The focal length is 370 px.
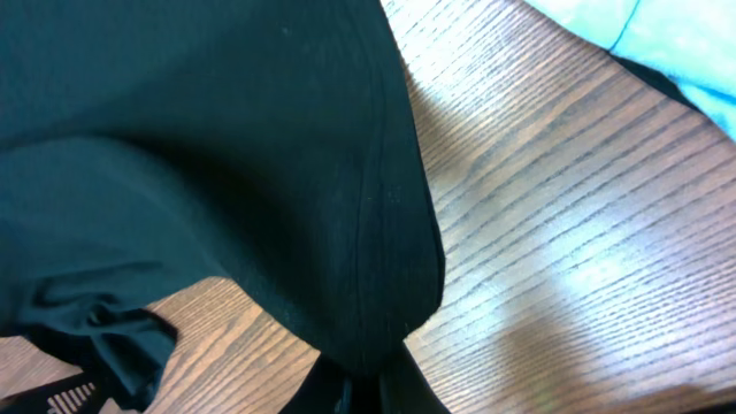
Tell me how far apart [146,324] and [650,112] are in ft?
1.297

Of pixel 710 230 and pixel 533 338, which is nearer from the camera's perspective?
pixel 710 230

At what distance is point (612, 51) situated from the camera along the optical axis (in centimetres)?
15.8

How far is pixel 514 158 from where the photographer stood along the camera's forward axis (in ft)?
0.668

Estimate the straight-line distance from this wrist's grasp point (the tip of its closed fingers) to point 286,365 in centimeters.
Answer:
23.9

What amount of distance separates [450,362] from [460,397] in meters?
0.031

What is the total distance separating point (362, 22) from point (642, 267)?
0.665 ft

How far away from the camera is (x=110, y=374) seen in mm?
352

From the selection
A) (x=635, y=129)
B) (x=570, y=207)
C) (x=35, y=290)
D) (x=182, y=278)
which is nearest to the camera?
(x=635, y=129)

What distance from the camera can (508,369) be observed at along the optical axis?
0.816 feet

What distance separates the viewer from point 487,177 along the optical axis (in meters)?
0.211

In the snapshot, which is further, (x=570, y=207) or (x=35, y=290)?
(x=35, y=290)

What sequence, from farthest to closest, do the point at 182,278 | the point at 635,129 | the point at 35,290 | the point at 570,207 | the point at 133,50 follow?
the point at 35,290 → the point at 182,278 → the point at 133,50 → the point at 570,207 → the point at 635,129

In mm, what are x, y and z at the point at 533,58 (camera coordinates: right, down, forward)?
(84, -74, 185)

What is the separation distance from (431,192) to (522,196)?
0.166 ft

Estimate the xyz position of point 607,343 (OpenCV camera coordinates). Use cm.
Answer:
(14.7, 8.4, 22.4)

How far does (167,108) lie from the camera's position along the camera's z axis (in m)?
0.247

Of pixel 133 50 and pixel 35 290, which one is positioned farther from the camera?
pixel 35 290

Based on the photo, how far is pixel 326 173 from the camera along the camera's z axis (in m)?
0.225

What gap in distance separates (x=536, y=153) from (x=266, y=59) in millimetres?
160

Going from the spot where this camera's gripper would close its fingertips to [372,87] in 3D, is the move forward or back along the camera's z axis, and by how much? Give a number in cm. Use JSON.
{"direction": "forward", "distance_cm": 11.1}

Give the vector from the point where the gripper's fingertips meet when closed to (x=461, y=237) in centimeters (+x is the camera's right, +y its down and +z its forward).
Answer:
(5.9, -1.5, 13.2)

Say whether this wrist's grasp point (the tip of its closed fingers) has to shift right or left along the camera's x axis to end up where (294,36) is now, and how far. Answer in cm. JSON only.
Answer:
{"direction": "left", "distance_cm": 3.8}

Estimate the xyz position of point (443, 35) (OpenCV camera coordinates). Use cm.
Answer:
(4.1, -8.9, 19.3)

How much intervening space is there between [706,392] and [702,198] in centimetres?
12.2

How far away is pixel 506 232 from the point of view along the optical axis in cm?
21.9

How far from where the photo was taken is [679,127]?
178mm
